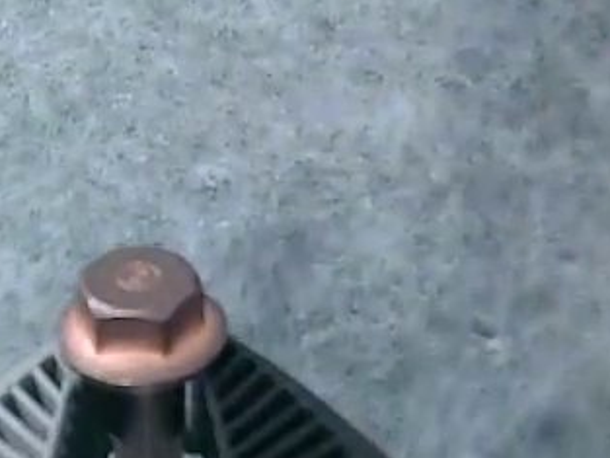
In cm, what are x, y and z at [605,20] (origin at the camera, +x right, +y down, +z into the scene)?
(6.0, -4.2, 18.7)

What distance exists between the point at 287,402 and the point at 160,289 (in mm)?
20

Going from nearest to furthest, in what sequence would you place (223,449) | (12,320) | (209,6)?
(223,449)
(12,320)
(209,6)

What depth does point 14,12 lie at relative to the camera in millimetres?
176

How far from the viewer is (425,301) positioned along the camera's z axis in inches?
6.60

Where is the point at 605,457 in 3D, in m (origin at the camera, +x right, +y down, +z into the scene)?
(0.053, 0.041, 0.163)

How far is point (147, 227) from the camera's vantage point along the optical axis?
0.547ft

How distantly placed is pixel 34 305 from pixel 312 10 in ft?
0.268

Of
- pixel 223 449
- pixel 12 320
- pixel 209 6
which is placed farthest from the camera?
pixel 209 6

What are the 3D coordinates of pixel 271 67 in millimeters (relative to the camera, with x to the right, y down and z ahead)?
(-7, -33, 178)

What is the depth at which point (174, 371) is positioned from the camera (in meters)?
0.103

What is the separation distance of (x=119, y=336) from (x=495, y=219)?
0.094 metres

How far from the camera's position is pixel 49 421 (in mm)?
97

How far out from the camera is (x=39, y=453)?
9.2cm

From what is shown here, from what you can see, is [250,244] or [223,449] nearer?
[223,449]

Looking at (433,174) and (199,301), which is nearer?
(199,301)

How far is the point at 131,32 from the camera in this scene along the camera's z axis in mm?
177

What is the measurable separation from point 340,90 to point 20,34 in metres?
0.066

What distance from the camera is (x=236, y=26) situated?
180mm

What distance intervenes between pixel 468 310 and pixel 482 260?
0.010 meters

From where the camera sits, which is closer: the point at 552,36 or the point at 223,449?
the point at 223,449

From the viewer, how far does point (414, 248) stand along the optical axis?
17.0 cm

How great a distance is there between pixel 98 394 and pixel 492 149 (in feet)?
0.332
